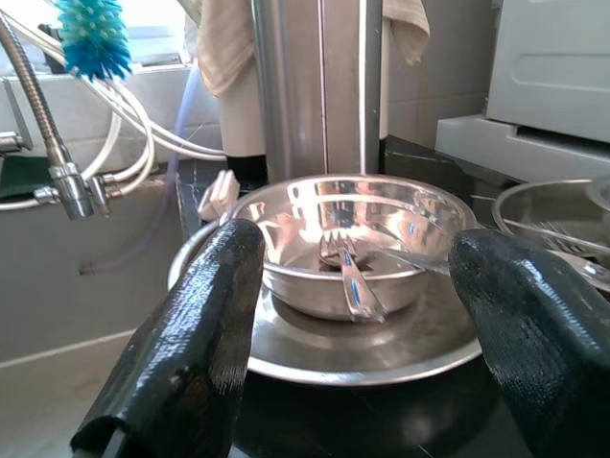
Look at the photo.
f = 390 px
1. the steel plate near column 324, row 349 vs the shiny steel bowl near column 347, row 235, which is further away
The shiny steel bowl
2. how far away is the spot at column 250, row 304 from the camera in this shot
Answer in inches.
3.2 inches
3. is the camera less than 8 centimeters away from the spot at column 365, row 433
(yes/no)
No
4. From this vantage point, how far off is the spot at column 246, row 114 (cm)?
41.9 centimeters
